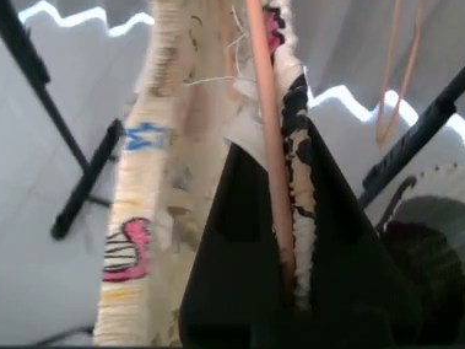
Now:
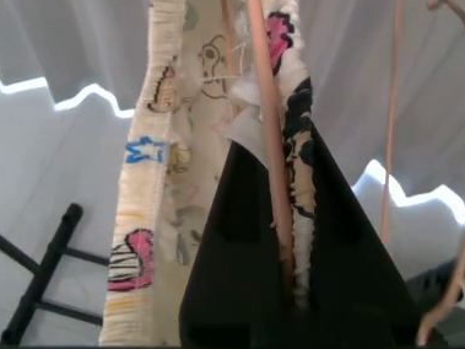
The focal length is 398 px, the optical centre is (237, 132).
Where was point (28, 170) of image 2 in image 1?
[79, 89]
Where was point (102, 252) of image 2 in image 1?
hidden
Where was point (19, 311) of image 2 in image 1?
[70, 202]
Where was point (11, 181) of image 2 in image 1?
[64, 97]
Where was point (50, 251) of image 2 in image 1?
[96, 157]
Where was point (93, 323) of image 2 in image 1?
hidden
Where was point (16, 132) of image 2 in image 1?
[68, 56]
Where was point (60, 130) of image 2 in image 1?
[107, 58]
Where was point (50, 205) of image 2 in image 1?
[98, 119]
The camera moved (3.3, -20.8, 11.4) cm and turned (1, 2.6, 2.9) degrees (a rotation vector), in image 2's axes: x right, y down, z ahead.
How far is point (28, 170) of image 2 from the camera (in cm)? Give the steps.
Same point in image 1: (79, 89)
Lens distortion: small
Without the rotation = (79, 89) rotated by (-1, -2.6, -2.9) degrees = (56, 104)
Disparity in y = 104 - 170 = -66 px
Pixels from centre = 104 - 132 = -28 px
Depth = (focal length * move down - pixels from centre * move ahead) / disparity = (398 * (-20.8) - (-28) * 11.4) / (-66) = (-8278.4 - (-319.2)) / (-66) = -7959.2 / (-66) = 120.6 cm
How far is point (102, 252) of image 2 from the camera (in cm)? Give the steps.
Same point in image 1: hidden, so can't triangulate
Estimated depth ≈ 110.3 cm
